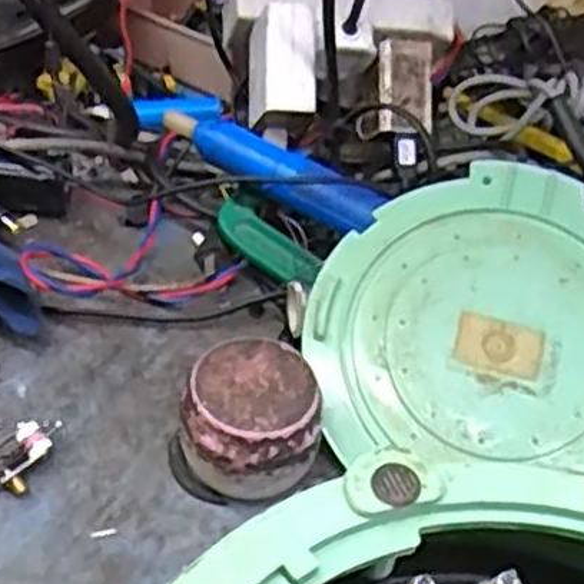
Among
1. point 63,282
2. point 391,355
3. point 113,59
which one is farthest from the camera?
point 113,59

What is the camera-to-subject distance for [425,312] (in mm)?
457

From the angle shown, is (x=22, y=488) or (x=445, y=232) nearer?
(x=22, y=488)

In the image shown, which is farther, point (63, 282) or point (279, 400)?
point (63, 282)

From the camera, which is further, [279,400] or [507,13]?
[507,13]

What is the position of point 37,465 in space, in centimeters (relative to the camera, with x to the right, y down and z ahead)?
(-11.7, 8.0, 42.5)

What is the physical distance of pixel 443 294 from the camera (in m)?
0.463

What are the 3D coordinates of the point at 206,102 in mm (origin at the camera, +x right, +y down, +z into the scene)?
(-56, -123, 615)

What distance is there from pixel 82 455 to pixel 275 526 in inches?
8.85

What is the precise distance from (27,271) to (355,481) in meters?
0.287

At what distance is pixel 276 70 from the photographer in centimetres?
52.9

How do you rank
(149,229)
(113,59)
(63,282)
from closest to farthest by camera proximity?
(63,282) < (149,229) < (113,59)

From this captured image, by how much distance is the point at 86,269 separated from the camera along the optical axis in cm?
51.2

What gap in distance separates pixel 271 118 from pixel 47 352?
18.9 centimetres

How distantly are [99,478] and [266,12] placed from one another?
274 mm

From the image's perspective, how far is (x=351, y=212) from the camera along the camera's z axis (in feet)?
1.608

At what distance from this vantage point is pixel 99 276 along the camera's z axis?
0.515m

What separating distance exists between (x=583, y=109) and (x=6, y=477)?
0.393 m

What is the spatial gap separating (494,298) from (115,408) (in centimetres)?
19.2

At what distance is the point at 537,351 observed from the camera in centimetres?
45.3

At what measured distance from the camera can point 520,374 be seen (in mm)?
447

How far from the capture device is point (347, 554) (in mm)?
232

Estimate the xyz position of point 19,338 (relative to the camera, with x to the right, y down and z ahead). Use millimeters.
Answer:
(-141, 24, 479)
